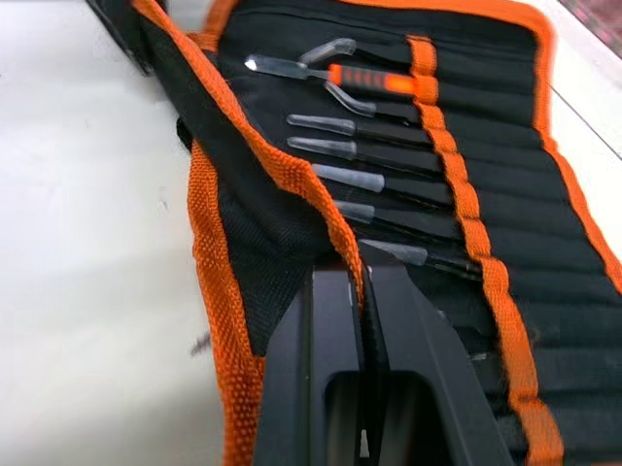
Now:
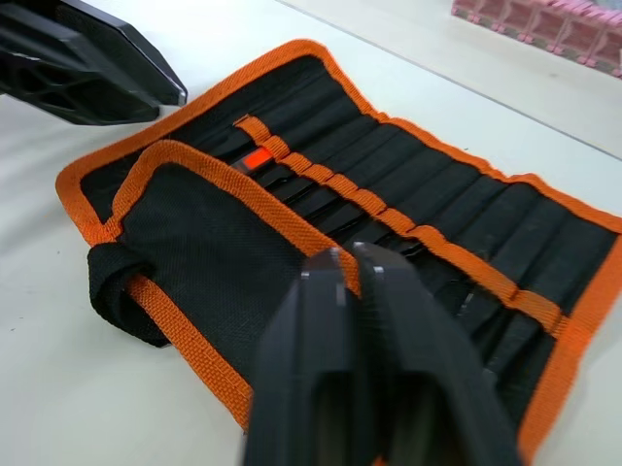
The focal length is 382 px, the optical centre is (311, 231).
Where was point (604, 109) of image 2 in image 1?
out of view
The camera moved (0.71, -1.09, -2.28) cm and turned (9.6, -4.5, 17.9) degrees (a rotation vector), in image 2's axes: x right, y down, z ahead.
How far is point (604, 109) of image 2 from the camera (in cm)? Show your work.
Same point in image 1: out of view, so can't triangulate
Estimated depth ≈ 24.7 cm
